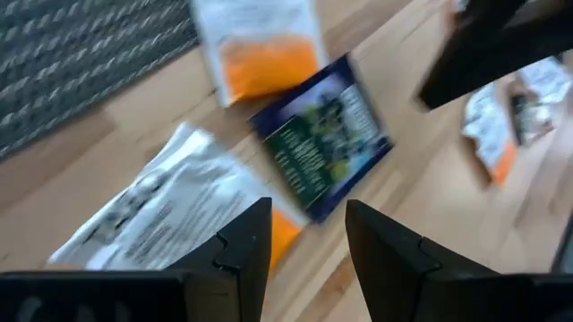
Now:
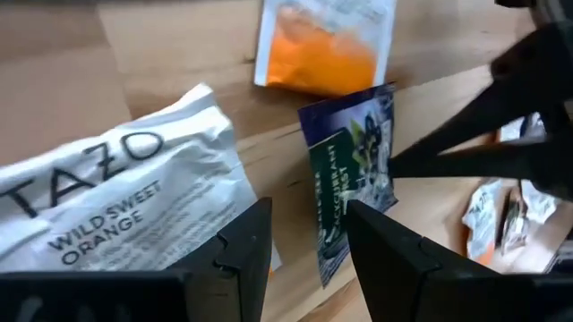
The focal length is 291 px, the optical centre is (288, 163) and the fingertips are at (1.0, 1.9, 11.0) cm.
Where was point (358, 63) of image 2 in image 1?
[298, 53]
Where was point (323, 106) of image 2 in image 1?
[279, 102]
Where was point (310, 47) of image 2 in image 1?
[252, 61]
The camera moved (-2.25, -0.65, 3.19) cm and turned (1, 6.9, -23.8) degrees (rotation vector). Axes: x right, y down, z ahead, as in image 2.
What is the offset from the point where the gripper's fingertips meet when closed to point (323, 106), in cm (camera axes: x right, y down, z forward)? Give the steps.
Match in image 1: (279, 102)
Lens distortion: small
Corrected for the turn = (279, 102) rotated by (-1, -6.9, 23.8) degrees = (269, 101)
Shift in x = 269 - 323 = -54 px
Pixels from centre = 269 - 288 = -19 px
Depth = (focal length * move right - pixels from centre * move ahead) / shift = (291 * (-2.25) - (-19) * 3.19) / (-54) = (-654.75 - (-60.61)) / (-54) = -594.14 / (-54) = 11.0 cm
Right of the camera = (x - centre x) * depth / focal length = (323 - 288) * 11.0 / 291 = 1.3 cm
Down from the camera = (y - centre y) * depth / focal length = (106 - 163) * 11.0 / 291 = -2.2 cm
From the fingertips = (right, down, depth) - fingertips = (1.3, -2.2, 11.0) - (1.0, 1.9, 11.0) = (0.3, -4.1, 0.0) cm
Would the fingertips close on that exact spot? no
